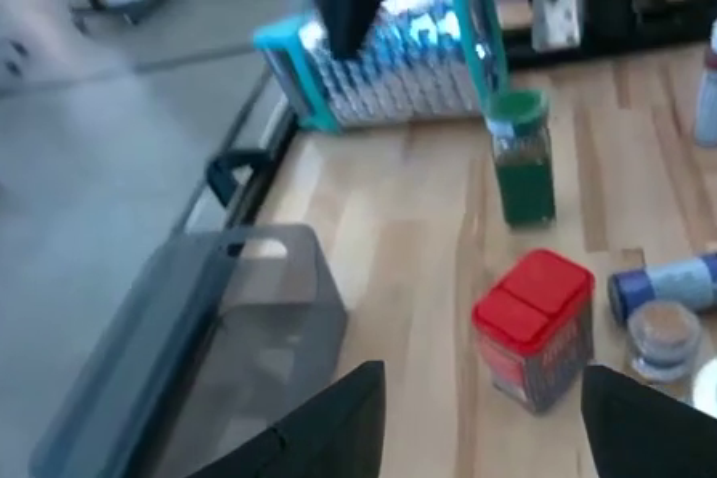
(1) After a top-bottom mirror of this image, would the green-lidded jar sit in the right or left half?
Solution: right
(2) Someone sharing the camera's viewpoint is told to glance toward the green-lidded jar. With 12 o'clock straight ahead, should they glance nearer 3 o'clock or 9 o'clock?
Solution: 3 o'clock
